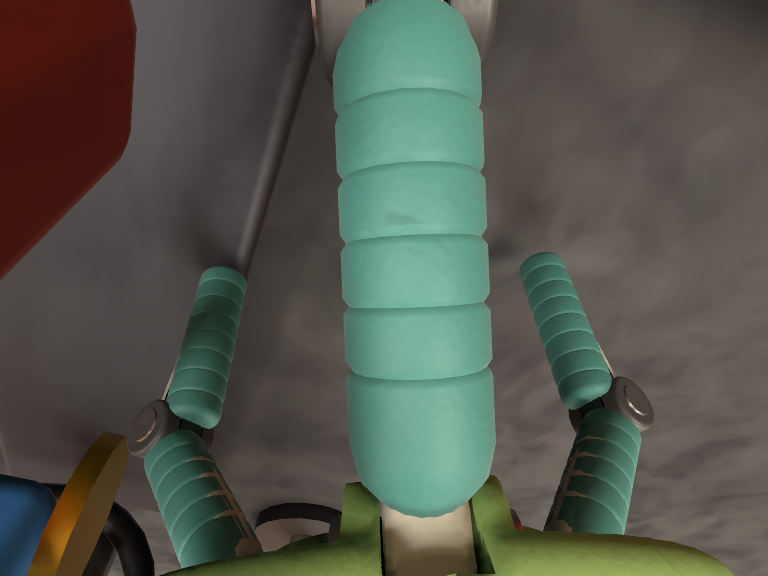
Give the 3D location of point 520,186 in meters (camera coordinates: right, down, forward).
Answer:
(0.044, -0.033, 0.151)

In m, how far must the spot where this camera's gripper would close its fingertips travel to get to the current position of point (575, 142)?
0.06

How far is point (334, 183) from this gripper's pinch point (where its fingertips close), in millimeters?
30

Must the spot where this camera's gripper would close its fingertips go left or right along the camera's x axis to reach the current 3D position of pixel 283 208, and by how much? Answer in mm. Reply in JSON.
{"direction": "left", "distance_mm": 34}

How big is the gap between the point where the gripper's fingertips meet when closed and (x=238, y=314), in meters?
0.06

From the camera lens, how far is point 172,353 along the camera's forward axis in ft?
0.58

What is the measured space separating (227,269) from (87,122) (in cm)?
11.0

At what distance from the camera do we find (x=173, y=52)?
10.7 cm

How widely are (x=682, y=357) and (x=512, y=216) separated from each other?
11.0cm

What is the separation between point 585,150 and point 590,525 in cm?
10.4

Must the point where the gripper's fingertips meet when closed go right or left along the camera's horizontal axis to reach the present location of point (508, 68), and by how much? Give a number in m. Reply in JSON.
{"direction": "right", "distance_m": 0.034}

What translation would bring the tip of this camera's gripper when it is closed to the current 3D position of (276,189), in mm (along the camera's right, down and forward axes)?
(-35, -8, 26)

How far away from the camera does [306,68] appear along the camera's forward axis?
11.1 centimetres

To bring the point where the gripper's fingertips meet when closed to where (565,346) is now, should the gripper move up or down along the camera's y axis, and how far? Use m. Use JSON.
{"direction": "down", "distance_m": 0.040}

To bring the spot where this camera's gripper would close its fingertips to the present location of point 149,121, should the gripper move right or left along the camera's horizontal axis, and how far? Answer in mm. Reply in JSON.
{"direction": "left", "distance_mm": 58}

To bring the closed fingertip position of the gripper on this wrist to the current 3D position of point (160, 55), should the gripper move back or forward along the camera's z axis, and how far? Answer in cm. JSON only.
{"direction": "back", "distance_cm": 2.2}

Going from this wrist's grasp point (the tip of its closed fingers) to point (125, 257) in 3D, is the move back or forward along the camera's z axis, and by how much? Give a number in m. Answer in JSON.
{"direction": "forward", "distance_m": 0.018}

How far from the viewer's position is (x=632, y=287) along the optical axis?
178 millimetres

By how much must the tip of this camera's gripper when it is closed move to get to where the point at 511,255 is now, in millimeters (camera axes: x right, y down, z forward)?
(46, 13, 41)

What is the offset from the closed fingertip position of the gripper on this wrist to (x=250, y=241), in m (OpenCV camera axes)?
(-0.040, 0.011, 0.014)
